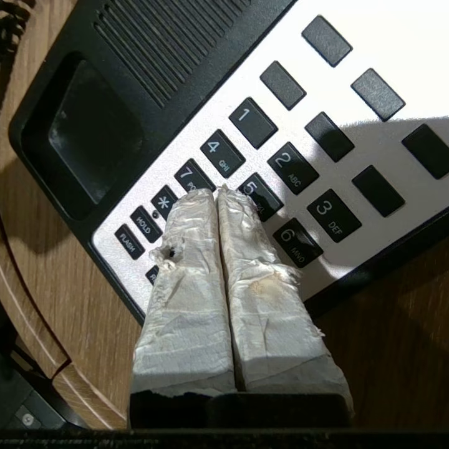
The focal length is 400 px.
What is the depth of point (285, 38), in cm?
11.9
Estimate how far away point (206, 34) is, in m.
0.130
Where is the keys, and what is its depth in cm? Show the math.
Location: (278, 163)
Edge pixels: (278, 151), (308, 186)
Size in the image = sqrt((308 - 278)**2 + (186 - 151)**2) = 46 px
True size ~ 1.5 cm
Depth = focal length * true size / size in the image = 400 * 1.5 / 46 = 13.0 cm
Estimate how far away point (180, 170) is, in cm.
14.7
